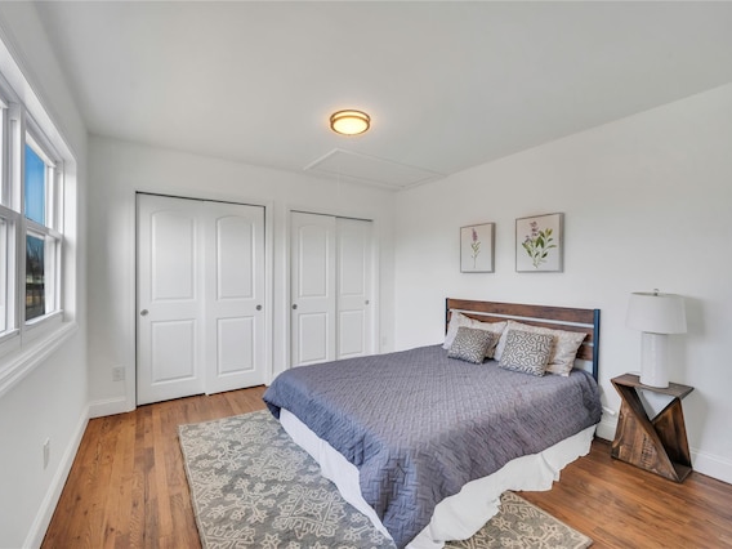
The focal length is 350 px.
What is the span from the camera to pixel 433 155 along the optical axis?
3.42 metres

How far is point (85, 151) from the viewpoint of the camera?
2839 millimetres

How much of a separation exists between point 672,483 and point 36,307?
153 inches

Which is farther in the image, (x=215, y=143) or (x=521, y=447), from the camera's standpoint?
(x=215, y=143)

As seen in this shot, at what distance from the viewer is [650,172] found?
256 cm

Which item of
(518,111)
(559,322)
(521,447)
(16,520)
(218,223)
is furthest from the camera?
(218,223)

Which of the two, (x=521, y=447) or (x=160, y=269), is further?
(x=160, y=269)

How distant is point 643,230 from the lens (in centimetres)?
259

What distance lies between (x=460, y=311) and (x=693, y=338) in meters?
1.87

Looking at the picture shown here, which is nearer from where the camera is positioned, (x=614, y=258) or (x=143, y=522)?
(x=143, y=522)

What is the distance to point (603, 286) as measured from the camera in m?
2.79

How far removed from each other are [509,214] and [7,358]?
142 inches

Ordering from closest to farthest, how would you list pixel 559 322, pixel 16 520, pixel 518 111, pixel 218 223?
pixel 16 520 → pixel 518 111 → pixel 559 322 → pixel 218 223

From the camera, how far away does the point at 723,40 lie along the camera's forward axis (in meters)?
1.84

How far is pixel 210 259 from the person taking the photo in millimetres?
3549

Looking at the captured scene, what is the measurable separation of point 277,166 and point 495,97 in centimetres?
233

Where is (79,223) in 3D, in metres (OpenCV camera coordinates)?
(-2.16, -0.38, 2.61)

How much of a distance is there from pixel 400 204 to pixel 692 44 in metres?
3.20

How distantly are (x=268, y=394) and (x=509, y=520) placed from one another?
1.76 meters

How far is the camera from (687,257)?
94.4 inches

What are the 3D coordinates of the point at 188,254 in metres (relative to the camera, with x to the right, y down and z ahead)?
(-1.76, -0.20, 3.46)

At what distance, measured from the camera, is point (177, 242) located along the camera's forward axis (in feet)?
11.2

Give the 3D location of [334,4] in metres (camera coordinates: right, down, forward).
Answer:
(-0.14, -1.19, 1.56)
